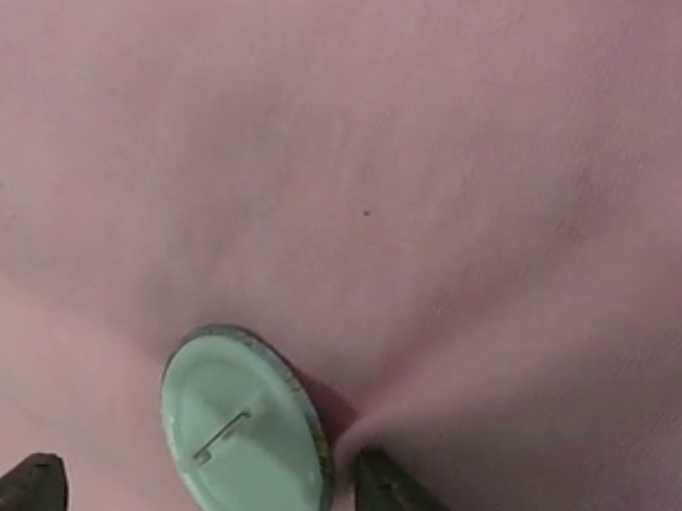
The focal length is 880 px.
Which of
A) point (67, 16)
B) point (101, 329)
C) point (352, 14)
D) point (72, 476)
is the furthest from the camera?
point (72, 476)

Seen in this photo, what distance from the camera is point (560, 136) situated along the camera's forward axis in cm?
11.1

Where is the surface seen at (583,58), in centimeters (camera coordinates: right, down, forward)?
(2.7, -2.2, 10.7)

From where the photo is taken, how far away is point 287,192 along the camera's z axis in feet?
0.44

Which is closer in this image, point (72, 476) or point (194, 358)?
point (194, 358)

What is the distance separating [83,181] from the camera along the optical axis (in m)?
0.16

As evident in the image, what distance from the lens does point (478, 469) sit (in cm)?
13.4

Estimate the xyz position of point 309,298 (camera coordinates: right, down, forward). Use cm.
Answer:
(-0.5, 0.7, 14.0)

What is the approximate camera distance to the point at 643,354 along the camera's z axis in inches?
4.50

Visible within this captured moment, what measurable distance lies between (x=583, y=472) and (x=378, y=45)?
65mm

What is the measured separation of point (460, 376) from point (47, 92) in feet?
0.29

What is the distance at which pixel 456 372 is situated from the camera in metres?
0.13

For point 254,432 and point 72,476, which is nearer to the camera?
point 254,432

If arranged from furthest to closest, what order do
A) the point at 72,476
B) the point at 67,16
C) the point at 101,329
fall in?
1. the point at 72,476
2. the point at 101,329
3. the point at 67,16

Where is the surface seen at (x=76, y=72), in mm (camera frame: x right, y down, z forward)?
(-46, -31, 150)

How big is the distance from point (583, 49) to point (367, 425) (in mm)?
67

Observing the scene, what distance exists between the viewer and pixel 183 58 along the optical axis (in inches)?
5.40

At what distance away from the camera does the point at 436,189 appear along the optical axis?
4.80 inches

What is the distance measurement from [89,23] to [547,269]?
0.274 ft

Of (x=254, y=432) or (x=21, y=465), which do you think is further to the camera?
(x=254, y=432)

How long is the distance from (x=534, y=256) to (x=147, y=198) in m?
0.07

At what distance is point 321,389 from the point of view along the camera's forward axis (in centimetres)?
14.5
